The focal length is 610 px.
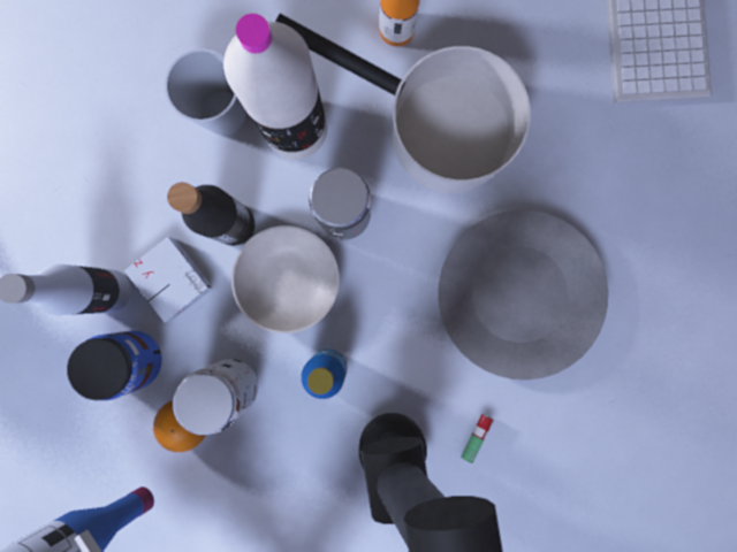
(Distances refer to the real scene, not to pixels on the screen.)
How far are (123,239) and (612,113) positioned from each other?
27.52 inches

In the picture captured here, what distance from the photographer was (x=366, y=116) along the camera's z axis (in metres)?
0.848

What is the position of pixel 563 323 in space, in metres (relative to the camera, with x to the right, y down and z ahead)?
(0.266, 0.065, 0.831)

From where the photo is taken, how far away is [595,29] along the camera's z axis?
0.851 metres

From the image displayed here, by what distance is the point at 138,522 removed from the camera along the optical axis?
2.721 ft

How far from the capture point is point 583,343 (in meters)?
0.819

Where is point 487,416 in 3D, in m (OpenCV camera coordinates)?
(0.160, 0.190, 0.820)

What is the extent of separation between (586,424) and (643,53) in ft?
1.684

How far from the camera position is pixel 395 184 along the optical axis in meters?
0.845

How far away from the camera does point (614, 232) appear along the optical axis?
2.759ft

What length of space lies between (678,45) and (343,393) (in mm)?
661

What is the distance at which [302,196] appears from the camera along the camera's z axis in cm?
84.5

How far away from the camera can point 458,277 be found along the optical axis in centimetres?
82.8

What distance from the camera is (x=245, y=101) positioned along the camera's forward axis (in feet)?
2.023

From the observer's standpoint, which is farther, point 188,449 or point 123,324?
point 123,324

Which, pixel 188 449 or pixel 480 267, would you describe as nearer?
pixel 188 449

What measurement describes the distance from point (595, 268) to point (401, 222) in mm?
270

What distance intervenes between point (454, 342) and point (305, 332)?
20.2 cm

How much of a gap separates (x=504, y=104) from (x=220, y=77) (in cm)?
38.3

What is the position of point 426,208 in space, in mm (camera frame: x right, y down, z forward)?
(80, -93, 843)
